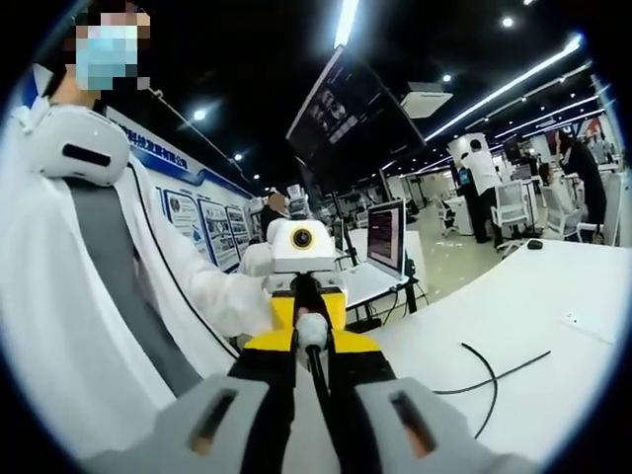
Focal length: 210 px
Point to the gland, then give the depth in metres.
(313, 331), 0.115 m
